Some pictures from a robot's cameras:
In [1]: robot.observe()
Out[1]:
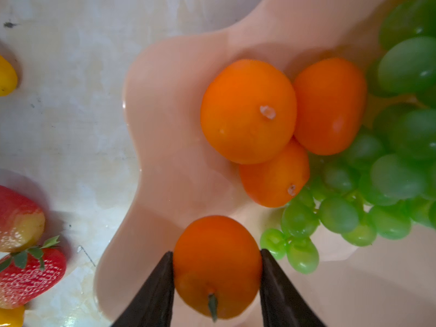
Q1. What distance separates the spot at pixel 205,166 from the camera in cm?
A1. 12

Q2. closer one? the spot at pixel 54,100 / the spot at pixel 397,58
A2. spot at pixel 397,58

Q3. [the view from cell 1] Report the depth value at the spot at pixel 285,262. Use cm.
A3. 15

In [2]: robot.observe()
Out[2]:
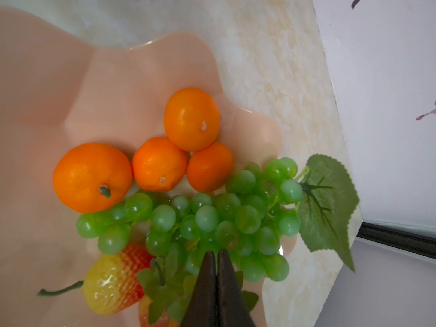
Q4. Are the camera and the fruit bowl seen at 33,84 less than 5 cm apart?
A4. nope

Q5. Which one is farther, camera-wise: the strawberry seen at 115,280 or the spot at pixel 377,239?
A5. spot at pixel 377,239

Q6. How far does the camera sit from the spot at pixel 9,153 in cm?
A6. 10

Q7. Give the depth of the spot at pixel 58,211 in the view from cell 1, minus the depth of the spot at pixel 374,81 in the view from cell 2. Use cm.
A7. -20

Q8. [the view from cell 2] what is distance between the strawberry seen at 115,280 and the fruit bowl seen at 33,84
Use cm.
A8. 12

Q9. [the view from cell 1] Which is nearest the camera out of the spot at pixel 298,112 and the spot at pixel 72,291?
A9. spot at pixel 298,112

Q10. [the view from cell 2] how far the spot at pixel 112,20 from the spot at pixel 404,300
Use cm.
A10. 63

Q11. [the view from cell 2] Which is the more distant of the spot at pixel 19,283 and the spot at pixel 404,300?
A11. spot at pixel 404,300

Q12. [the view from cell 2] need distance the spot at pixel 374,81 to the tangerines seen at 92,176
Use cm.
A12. 49

